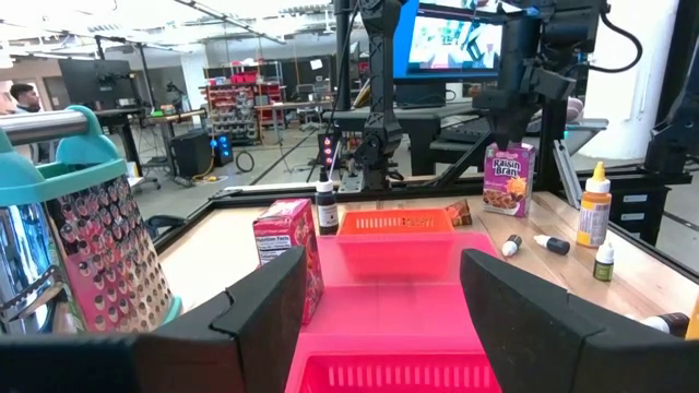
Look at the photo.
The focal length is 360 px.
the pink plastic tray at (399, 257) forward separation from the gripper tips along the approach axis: 0.32 m
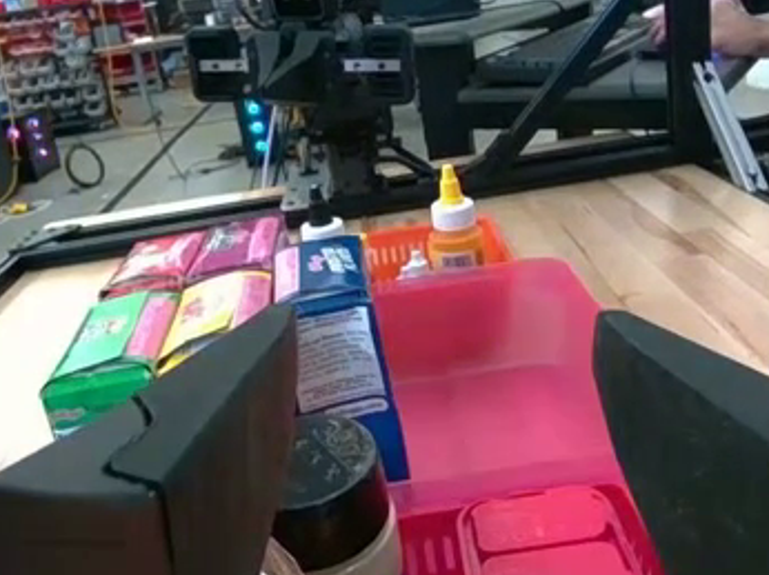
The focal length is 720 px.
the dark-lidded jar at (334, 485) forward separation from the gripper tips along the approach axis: 0.04 m
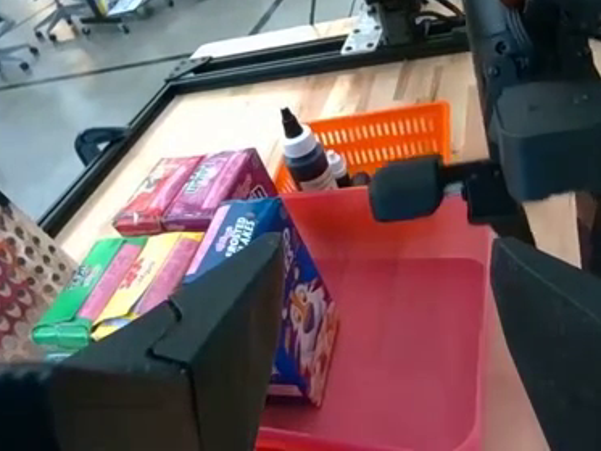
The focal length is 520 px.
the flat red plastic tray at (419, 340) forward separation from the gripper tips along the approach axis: 0.20 m
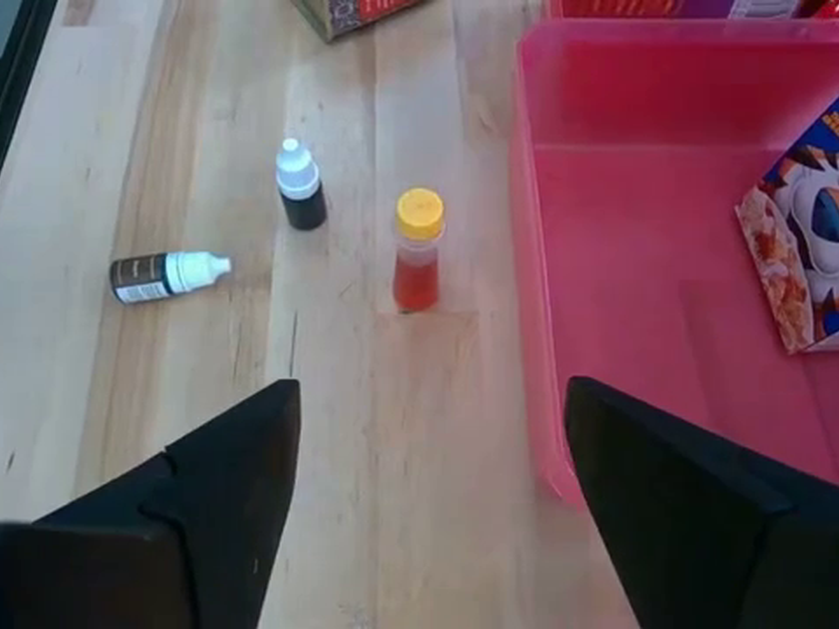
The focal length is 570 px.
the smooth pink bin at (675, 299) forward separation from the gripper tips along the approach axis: 0.14 m
